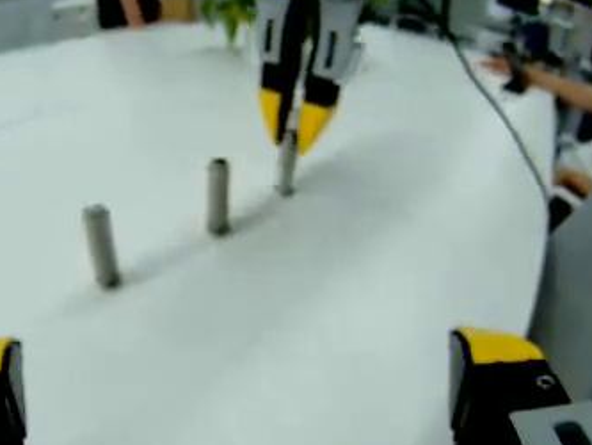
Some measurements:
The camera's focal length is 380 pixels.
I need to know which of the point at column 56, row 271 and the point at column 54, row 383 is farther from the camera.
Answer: the point at column 56, row 271
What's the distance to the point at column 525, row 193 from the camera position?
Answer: about 38.5 cm
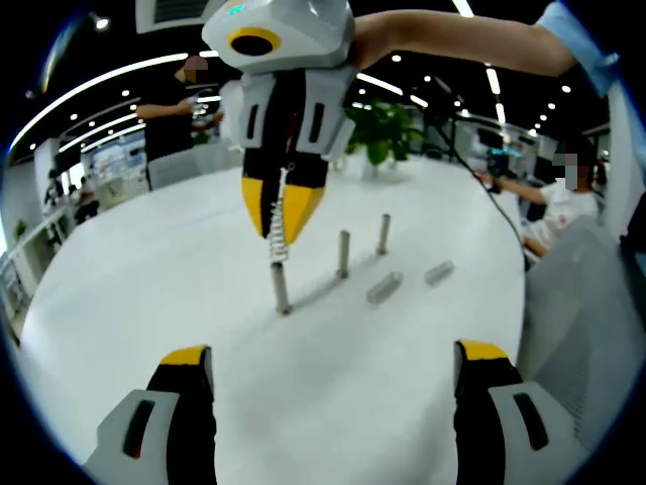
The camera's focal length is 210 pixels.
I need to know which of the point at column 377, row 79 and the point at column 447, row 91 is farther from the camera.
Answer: the point at column 377, row 79
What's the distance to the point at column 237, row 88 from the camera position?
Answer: about 340.0 cm
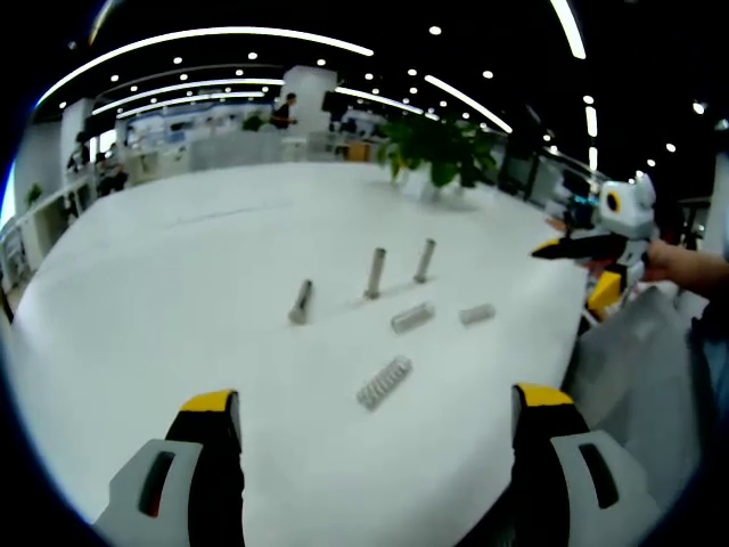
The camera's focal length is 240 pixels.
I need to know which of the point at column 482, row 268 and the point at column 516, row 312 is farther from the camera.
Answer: the point at column 482, row 268
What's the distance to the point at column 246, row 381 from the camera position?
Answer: about 15.7 cm
